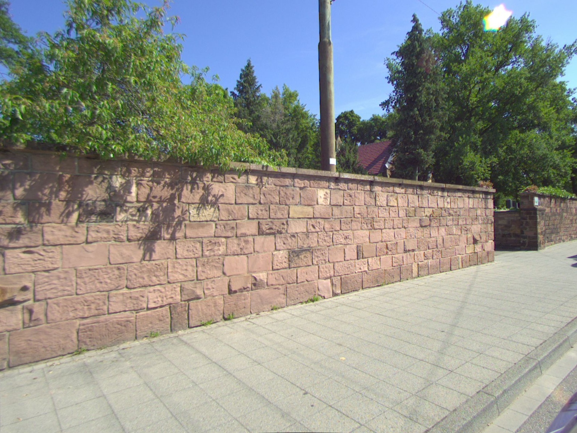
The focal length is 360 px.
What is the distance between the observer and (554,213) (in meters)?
14.3

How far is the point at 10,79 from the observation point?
318 cm

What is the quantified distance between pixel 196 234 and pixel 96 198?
1114 mm

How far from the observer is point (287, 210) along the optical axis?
5170 mm

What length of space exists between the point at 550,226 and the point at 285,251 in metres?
13.5

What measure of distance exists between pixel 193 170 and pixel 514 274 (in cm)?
693

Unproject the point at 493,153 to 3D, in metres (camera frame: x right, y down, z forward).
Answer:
(16.53, -4.90, 28.27)

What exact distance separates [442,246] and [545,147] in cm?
2705

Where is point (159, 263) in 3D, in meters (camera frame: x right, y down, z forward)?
(-1.44, 0.51, 4.06)

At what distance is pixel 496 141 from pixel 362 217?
26.5m

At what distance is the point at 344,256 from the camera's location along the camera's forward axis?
5907mm

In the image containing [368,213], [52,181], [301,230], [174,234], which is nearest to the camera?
[52,181]

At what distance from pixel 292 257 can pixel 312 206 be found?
0.83 metres

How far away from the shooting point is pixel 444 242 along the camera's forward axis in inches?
313

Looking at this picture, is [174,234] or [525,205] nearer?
[174,234]

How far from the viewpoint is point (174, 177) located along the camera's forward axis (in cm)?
417

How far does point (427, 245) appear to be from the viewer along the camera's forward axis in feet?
24.7

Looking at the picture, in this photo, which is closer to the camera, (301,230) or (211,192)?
(211,192)

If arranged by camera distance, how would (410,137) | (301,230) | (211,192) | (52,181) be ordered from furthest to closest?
(410,137) → (301,230) → (211,192) → (52,181)

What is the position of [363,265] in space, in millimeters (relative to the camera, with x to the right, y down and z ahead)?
(1303, 821, 6203)

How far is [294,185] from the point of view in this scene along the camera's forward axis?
527 cm

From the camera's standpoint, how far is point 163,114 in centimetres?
429

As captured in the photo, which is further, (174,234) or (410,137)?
(410,137)
